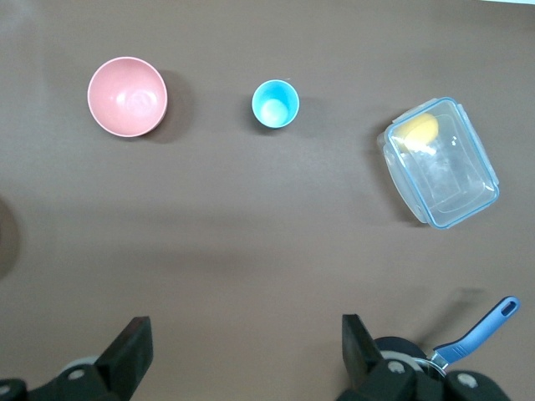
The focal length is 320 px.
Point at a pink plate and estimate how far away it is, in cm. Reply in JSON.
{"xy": [127, 92], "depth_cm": 59.0}
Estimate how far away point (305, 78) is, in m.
0.605
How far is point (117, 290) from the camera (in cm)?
62.4
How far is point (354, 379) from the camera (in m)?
0.128
